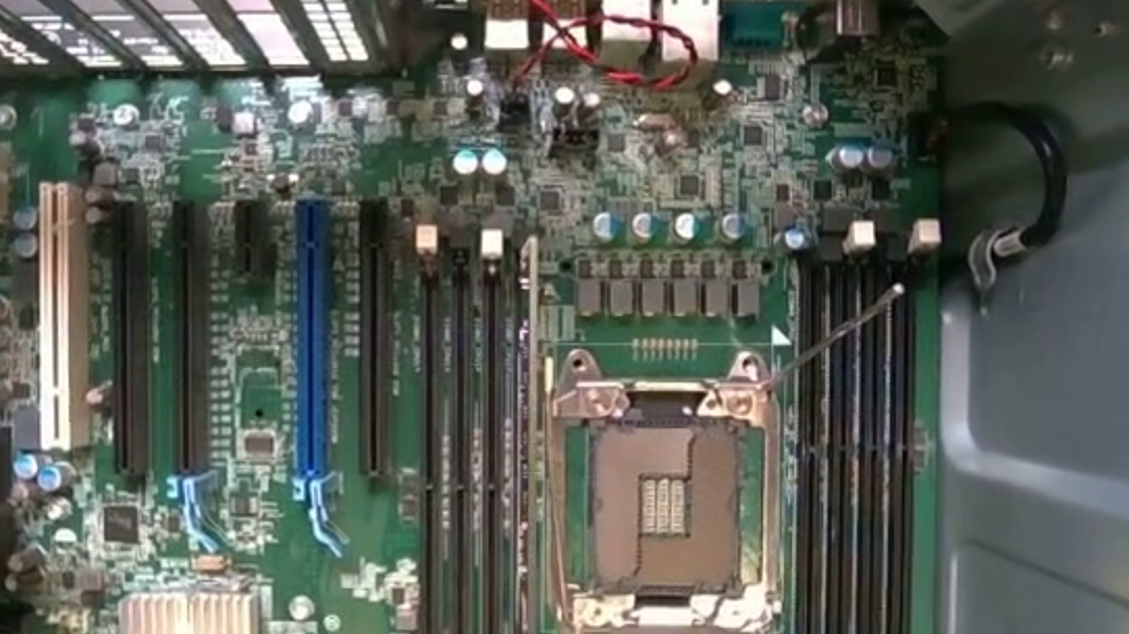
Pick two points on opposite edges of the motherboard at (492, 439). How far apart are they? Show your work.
Physical size ≈ 30.7 cm
Opposite edges: (14, 468), (936, 414)
Size in the image = √((936 − 14)² + (468 − 414)²) = 924 px
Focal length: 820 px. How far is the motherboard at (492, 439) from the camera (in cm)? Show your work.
Distance from the camera = focal length × physical size ÷ size in the image = 820 × 30.7 ÷ 924 = 27.2 cm
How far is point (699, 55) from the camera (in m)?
0.241
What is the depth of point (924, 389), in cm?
27.0
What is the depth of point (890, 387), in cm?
26.8
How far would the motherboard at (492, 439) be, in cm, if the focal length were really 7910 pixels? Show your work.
Distance from the camera = focal length × physical size ÷ size in the image = 7910 × 30.7 ÷ 924 = 262.8 cm
